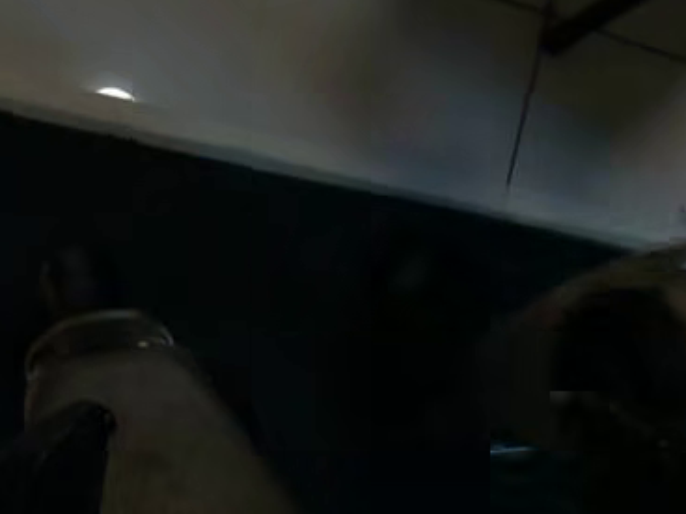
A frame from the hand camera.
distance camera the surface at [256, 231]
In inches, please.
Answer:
25.4in
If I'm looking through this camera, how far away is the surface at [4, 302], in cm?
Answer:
56.3cm
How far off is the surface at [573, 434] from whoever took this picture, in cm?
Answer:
10.9cm
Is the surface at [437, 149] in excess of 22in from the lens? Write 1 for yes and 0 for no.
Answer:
1
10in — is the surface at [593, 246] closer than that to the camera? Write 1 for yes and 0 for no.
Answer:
0
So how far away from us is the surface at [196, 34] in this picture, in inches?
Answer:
24.0in
